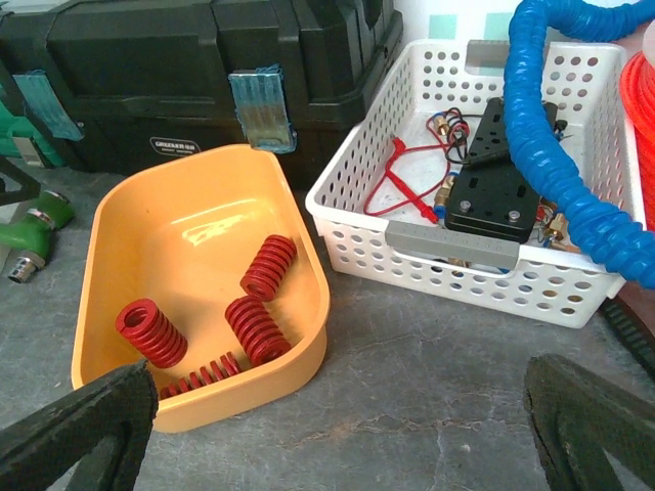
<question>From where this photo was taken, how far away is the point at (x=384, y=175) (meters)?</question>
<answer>0.41 meters.</answer>
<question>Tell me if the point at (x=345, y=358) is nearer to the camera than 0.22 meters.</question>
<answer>No.</answer>
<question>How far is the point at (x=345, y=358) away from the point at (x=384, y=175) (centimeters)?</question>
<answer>20 centimeters.</answer>
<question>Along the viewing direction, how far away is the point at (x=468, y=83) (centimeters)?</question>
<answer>45 centimeters.</answer>
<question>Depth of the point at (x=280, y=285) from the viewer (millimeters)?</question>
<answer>335 millimeters.</answer>
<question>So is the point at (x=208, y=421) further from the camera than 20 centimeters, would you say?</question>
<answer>Yes.</answer>
